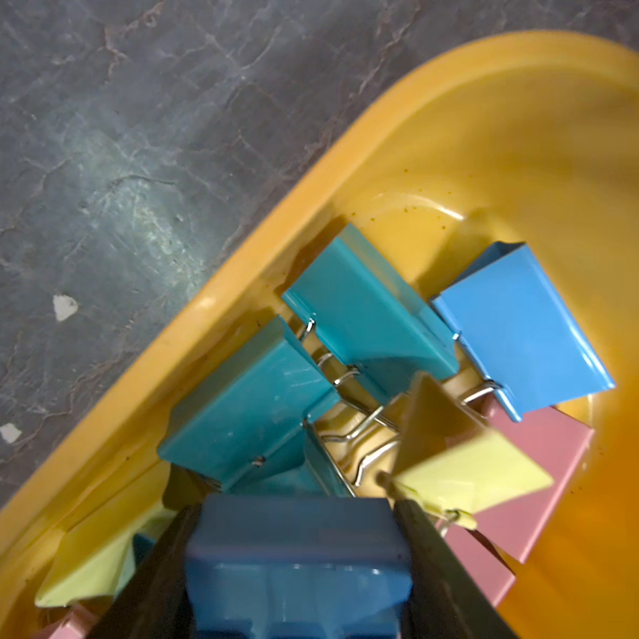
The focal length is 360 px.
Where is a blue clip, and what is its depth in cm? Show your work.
Location: (523, 340)
Endpoints: (472, 263), (561, 401)
Apparent size = sqrt((561 - 472)^2 + (401 - 263)^2) = 164 px
Actual size: about 5.2 cm
Distance = focal length * actual size / apparent size = 360 * 5.2 / 164 = 11.4 cm
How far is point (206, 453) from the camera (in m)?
0.11
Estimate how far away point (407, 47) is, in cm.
12.4
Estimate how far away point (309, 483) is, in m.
0.11
